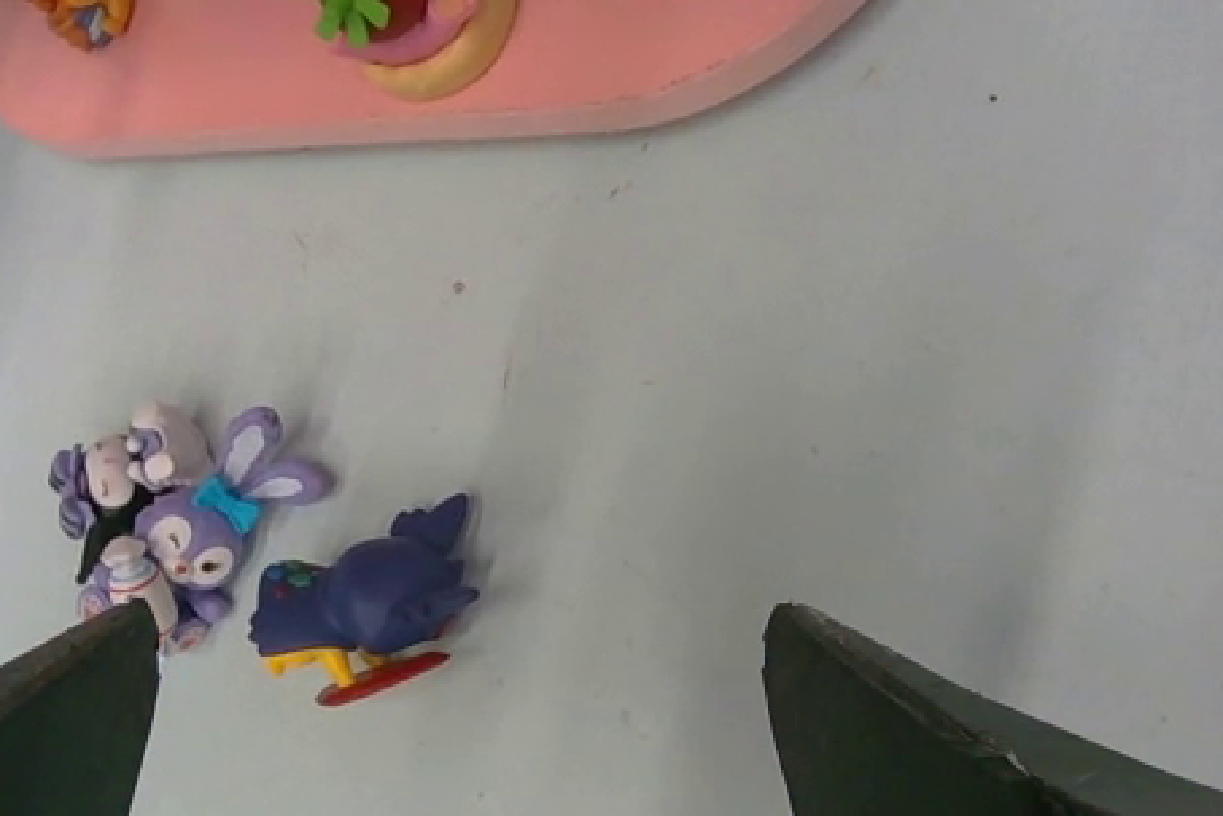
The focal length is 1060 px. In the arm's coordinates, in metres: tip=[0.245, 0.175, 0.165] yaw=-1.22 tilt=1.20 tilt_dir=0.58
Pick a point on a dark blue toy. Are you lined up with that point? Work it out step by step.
Dark blue toy: at (391, 591)
Spot straight below the gripper: (746, 687)
Error right in the picture ≈ -0.088 m
Error up in the picture ≈ 0.028 m
Picture right, in the arm's axes = (cos(yaw), sin(yaw)) = (cos(-1.22), sin(-1.22)) = (0.344, -0.939)
Picture up, in the arm's axes = (-sin(yaw), cos(yaw)) = (0.939, 0.344)
Move = error right × picture right + error up × picture up = -0.088 × (0.344, -0.939) + 0.028 × (0.939, 0.344) = (-0.004, 0.092) m
Goal = tip + move = (0.245, 0.175) + (-0.004, 0.092) = (0.241, 0.267) m
Length of the move = √((-0.004)² + 0.092²) = 0.092 m
Lined up (within 0.02 m)? 0.092 ≥ 0.02, so no
